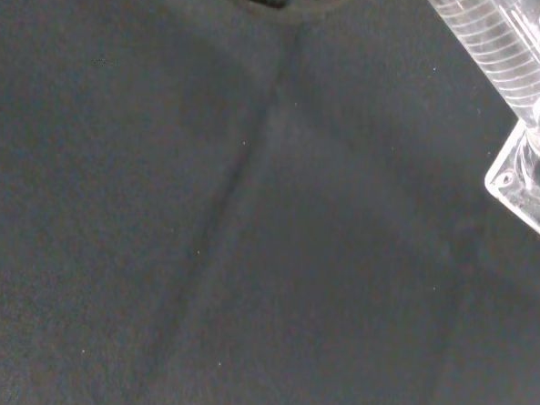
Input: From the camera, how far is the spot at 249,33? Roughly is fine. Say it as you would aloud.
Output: twenty-nine centimetres
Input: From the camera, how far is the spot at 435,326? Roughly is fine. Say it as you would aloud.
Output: forty-one centimetres
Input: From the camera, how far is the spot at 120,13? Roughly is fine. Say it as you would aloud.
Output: twenty-five centimetres
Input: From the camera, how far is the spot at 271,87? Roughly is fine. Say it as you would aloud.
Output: thirty-one centimetres
